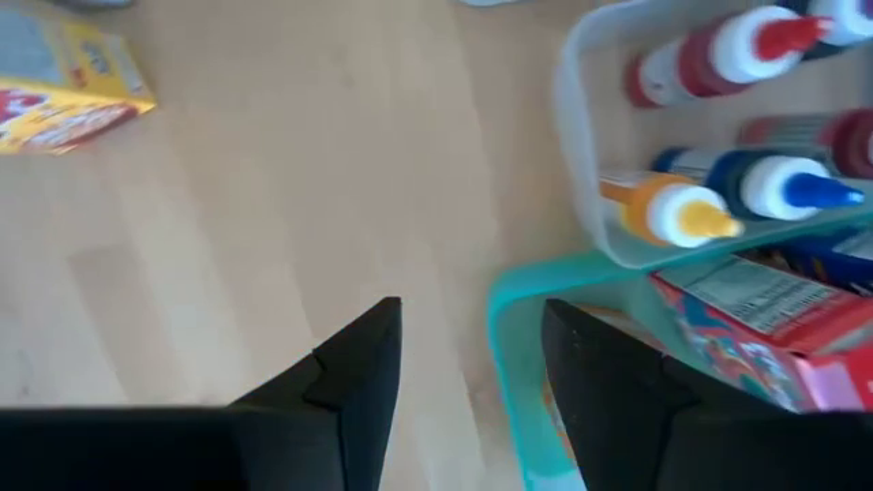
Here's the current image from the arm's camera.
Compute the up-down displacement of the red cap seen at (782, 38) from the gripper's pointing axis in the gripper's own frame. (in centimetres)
up by 7.0
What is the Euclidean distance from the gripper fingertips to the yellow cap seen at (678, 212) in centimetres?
12.8
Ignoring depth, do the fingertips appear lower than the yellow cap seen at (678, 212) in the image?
yes
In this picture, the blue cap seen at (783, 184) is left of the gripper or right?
right
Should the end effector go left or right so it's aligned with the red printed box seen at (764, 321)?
right
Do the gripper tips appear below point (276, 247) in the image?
yes
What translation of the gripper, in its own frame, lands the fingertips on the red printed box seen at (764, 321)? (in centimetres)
right by 13.7, down by 4.6, forward by 7.6
